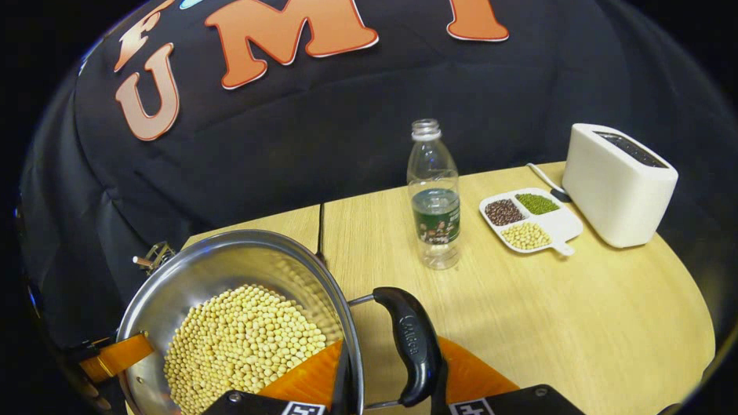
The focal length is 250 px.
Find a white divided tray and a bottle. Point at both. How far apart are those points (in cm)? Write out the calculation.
White divided tray: pixel (561, 225), depth ≈ 33.5 cm
Bottle: pixel (432, 172), depth ≈ 25.1 cm
Offset across the image ≈ 24.7 cm
Depth offset = 33.5 - 25.1 = 8.4 cm
Distance = √(offset across the image² + depth offset²) = √(24.7² + 8.4²) = 26.1 cm
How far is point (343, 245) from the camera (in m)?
0.431
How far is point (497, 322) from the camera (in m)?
0.260
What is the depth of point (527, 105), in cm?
47.5
